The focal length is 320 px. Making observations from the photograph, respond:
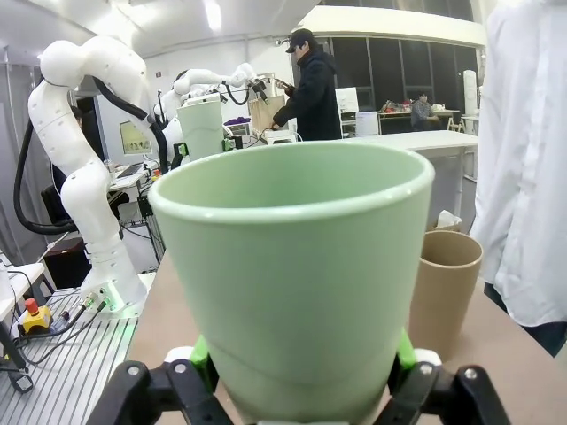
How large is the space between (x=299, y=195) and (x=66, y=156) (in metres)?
0.761

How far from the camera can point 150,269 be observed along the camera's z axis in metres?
2.449

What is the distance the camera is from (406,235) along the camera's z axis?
62 mm

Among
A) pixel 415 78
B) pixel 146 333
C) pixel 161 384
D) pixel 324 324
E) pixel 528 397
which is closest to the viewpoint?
pixel 324 324

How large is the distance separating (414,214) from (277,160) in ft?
0.214

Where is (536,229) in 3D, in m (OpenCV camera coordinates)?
(0.481, 0.013, 0.469)

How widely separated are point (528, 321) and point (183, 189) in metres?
0.708

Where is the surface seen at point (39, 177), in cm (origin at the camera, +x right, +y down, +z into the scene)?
(-356.3, -66.5, 363.8)

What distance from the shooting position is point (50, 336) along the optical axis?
2.217ft

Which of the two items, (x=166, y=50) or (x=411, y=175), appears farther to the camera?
(x=166, y=50)

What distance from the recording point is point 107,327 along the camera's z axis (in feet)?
2.378

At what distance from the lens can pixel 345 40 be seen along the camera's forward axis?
18.335 ft

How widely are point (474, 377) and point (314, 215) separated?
7.7 centimetres

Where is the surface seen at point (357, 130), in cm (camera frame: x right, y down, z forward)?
(124.4, -156.0, 511.2)

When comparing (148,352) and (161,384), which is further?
(148,352)

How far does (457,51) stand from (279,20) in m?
3.949

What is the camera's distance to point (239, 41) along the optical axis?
5387mm

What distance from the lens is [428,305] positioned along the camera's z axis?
0.320 m

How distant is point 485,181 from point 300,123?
1.854m

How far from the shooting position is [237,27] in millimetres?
4680

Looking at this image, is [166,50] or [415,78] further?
[415,78]

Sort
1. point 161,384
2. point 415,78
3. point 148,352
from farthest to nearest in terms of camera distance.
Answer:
point 415,78
point 148,352
point 161,384

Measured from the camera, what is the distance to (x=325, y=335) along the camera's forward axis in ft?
0.212
